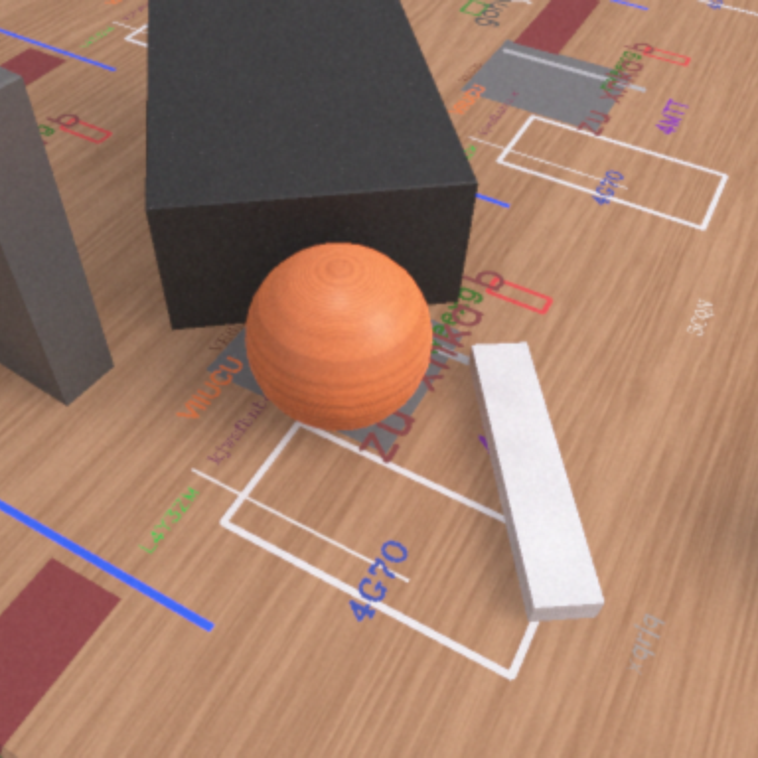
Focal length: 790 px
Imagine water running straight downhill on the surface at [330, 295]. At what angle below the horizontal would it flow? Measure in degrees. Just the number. 20
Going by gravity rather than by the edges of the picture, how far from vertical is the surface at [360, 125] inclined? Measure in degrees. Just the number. 90
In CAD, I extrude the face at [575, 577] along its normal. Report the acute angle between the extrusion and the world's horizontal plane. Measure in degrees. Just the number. 90
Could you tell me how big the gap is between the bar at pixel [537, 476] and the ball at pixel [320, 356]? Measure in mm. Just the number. 25
